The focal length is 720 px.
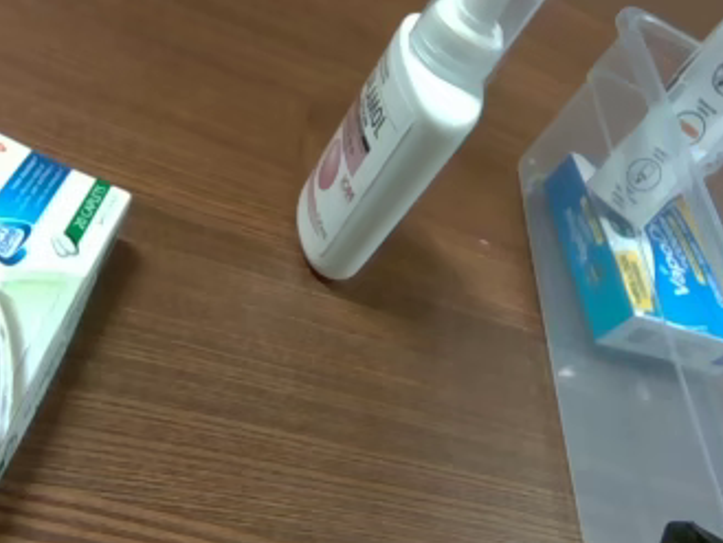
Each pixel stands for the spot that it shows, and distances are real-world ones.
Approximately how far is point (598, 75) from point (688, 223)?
12.6 cm

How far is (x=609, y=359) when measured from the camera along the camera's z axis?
30.2cm

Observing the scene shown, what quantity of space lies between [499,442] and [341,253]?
0.330ft

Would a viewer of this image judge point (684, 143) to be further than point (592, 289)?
No

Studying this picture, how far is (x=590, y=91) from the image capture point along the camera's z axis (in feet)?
1.236

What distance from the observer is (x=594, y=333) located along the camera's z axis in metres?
0.313

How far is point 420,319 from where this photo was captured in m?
0.314

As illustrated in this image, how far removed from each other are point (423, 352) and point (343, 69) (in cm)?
18.1

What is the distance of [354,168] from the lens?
26.3cm

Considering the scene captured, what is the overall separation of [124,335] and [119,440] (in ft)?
0.128

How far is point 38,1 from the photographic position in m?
0.317

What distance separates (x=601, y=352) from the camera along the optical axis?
0.308 m

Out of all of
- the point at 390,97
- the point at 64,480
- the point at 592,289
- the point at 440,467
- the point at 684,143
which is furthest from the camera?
the point at 592,289

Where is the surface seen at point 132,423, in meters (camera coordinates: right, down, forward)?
(-0.073, 0.048, 0.222)

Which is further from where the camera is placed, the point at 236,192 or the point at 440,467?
the point at 236,192

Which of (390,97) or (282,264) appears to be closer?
(390,97)

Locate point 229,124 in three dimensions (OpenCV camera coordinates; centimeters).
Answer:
(-6.1, -6.8, 32.9)

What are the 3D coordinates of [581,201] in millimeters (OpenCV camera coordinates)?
(105, -33, 352)

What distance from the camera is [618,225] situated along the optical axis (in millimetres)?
324

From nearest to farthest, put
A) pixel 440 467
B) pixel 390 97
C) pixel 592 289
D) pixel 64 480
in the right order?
pixel 64 480 → pixel 390 97 → pixel 440 467 → pixel 592 289

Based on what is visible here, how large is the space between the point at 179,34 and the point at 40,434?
0.723 ft

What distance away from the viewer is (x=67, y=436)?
0.209 meters
